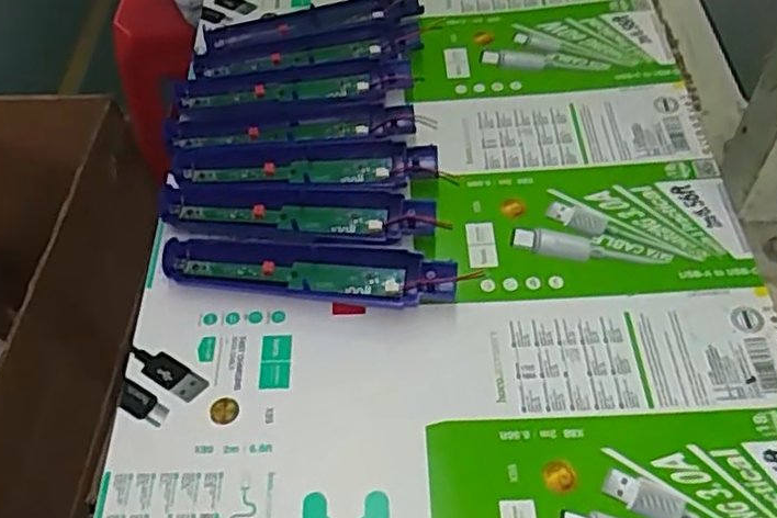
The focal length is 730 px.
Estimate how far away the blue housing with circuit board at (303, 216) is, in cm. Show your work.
Edges: (159, 211), (436, 218)
Actual size ~ 17.4 cm
Size in the image = sqrt((436 - 159)**2 + (218 - 211)**2) = 277 px
Distance from the camera = focal length * actual size / size in the image = 730 * 17.4 / 277 = 45.9 cm
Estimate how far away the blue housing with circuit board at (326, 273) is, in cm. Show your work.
Edges: (161, 263), (456, 282)
Actual size ~ 17.5 cm
Size in the image = sqrt((456 - 161)**2 + (282 - 263)**2) = 296 px
Distance from the camera = focal length * actual size / size in the image = 730 * 17.5 / 296 = 43.2 cm
